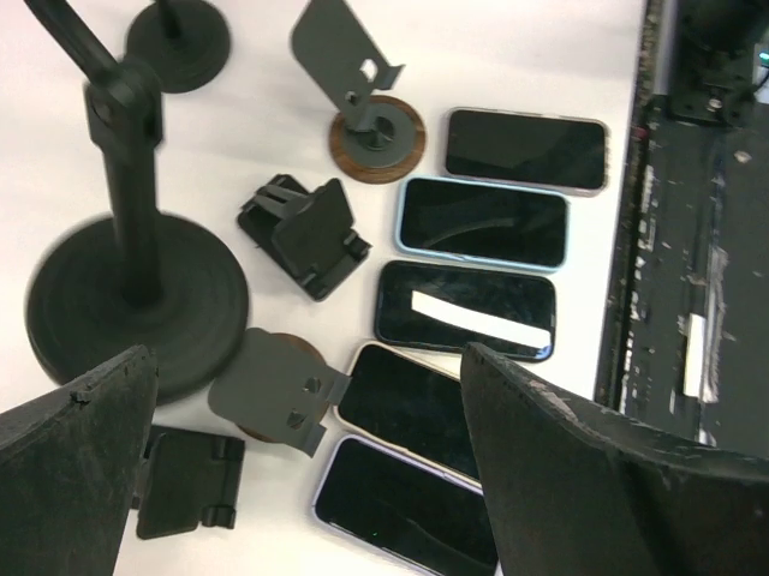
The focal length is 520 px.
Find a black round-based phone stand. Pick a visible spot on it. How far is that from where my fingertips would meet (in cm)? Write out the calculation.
Where the fingertips would meet: pixel (306, 354), depth ≈ 14.9 cm
Black round-based phone stand: pixel (83, 321), depth ≈ 25.7 cm
Forward = object depth − fingertip depth = 25.7 − 14.9 = 10.8 cm
Right of the fingertips ≈ -11.2 cm
Down from the fingertips ≈ -0.3 cm
Distance = √(forward² + right² + down²) = √(10.8² + (-11.2)² + (-0.3)²) = 15.6 cm
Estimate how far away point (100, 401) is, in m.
0.108
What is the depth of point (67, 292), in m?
0.263
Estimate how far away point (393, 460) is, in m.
0.417
